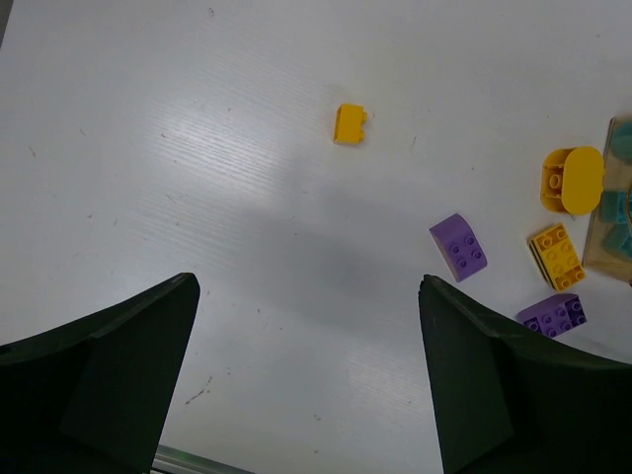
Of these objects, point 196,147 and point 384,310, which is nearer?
point 196,147

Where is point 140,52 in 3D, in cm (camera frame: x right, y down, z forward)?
(-15.3, -16.4, 33.6)

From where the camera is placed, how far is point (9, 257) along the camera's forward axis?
35.5 centimetres

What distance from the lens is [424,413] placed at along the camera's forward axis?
16.23 inches

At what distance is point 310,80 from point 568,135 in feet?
0.84

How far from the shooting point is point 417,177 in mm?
371

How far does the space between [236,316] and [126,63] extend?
0.819ft

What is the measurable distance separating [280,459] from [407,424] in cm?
14.0

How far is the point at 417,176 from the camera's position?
0.37 metres

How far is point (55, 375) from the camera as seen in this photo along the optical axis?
0.242ft

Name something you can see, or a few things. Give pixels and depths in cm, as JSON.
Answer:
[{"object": "small yellow brick", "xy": [350, 125], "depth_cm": 33.1}]

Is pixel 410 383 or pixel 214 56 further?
pixel 410 383

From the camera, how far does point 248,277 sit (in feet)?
1.23

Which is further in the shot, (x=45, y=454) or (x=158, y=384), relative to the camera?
(x=158, y=384)

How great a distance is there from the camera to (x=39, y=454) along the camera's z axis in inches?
2.90

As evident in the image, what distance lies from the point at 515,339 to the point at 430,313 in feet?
0.15

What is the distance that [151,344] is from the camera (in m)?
0.11

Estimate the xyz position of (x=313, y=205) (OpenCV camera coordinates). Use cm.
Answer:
(-0.2, -3.3, 36.8)
